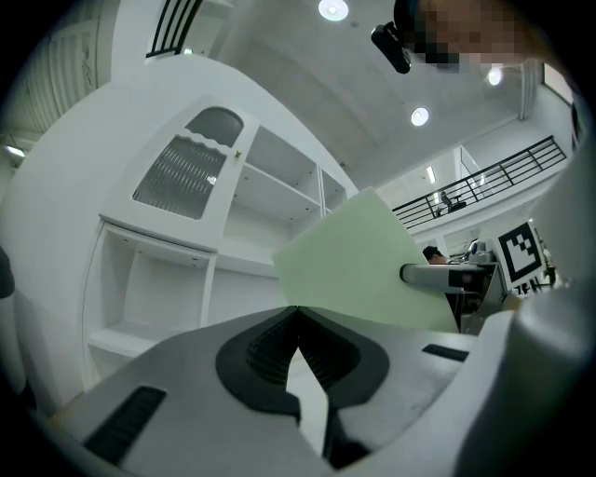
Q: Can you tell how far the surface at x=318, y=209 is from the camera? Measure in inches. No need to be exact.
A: 26 in.
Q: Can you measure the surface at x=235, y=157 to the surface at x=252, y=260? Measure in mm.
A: 337 mm.
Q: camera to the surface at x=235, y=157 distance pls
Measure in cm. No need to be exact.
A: 40 cm.
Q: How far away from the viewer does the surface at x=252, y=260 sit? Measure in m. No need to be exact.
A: 0.37 m.
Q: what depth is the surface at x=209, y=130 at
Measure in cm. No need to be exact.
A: 37 cm.
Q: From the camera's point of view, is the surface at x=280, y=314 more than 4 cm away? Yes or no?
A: Yes.
